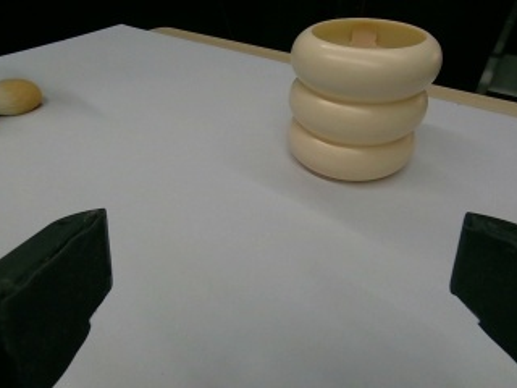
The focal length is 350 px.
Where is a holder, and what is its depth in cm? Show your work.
Position in the image: (362, 97)
Endpoints: (289, 97), (426, 102)
Size in the image = sqrt((426 - 289)**2 + (102 - 97)**2) = 137 px
Physical size ~ 9.6 cm
Distance = focal length * physical size / size in the image = 350 * 9.6 / 137 = 24.5 cm
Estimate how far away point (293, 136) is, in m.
0.282
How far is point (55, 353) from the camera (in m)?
0.065
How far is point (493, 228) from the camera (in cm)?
7.6
